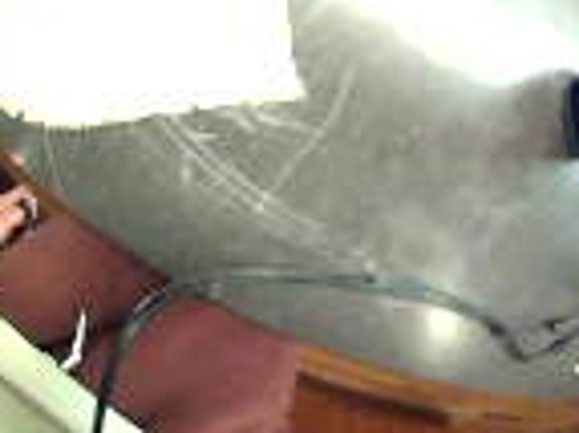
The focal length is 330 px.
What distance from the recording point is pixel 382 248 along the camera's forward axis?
0.261 meters

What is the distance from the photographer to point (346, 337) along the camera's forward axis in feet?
1.001

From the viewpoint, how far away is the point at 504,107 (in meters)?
0.206

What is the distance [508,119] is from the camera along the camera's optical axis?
0.208 metres

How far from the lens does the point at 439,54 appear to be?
0.200 metres

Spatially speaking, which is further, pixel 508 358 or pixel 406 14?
pixel 508 358

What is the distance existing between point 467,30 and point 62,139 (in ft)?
1.193

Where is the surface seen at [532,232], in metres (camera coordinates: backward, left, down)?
(-0.243, -0.210, 0.027)

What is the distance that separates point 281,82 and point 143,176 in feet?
0.463

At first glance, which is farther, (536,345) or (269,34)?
(536,345)

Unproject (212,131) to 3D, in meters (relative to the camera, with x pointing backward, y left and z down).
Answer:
(-0.244, 0.059, -0.062)

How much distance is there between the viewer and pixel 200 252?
0.934 feet

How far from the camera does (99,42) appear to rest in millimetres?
222

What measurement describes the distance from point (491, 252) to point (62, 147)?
399 millimetres

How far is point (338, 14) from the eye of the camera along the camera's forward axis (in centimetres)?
19.8

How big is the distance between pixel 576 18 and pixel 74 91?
442 millimetres

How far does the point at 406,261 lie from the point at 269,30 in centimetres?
21.0

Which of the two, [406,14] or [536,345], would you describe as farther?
[536,345]

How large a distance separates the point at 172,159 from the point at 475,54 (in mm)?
251

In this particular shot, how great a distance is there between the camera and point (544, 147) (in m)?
0.213

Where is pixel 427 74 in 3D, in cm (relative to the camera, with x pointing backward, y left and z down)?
(-20.6, -9.7, -9.8)
